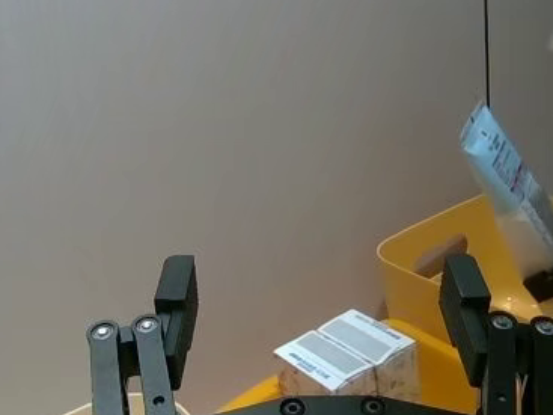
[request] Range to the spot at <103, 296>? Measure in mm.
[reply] 407mm
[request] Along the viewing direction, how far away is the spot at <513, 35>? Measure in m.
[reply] 0.578m
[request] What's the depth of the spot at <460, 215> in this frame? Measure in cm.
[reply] 57.4cm
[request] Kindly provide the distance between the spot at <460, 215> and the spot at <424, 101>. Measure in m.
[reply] 0.121m
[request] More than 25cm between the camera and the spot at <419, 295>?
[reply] Yes
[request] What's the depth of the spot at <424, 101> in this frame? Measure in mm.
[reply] 532mm
